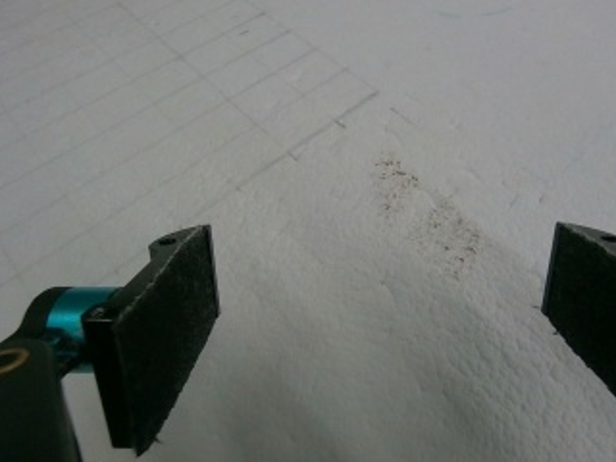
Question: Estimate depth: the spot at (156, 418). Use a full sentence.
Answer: The spot at (156, 418) is at a depth of 7.2 centimeters.

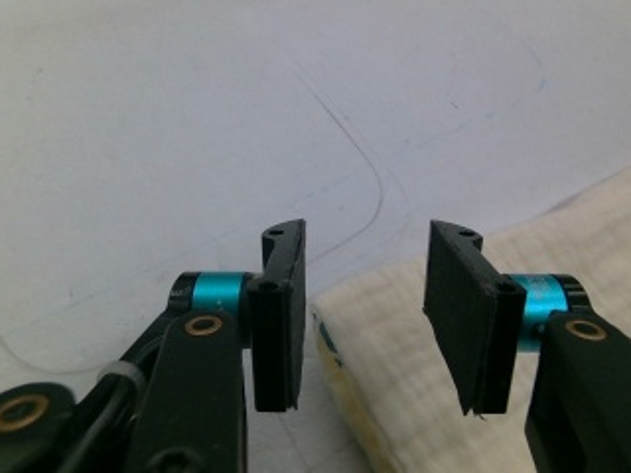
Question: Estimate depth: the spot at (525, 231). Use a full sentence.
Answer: The spot at (525, 231) is at a depth of 17.4 centimeters.

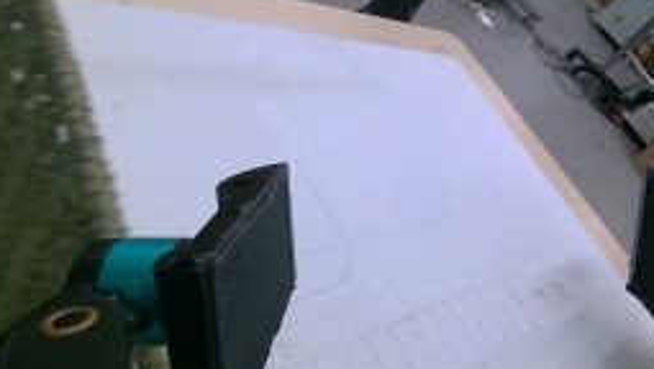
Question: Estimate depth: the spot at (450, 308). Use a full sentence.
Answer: The spot at (450, 308) is at a depth of 36.6 centimeters.

